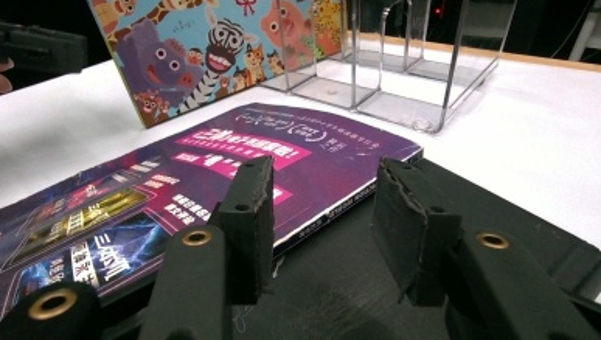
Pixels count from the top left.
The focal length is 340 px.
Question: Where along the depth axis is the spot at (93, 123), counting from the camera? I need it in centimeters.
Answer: 33.9 centimeters

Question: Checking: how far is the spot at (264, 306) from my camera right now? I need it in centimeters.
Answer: 12.3 centimeters

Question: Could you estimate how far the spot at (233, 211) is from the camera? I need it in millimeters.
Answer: 75 millimeters

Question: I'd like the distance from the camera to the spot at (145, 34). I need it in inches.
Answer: 11.4 inches

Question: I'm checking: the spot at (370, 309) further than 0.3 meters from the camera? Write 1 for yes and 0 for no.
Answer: 0

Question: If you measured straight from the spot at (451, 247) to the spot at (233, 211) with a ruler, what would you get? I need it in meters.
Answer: 0.049 meters

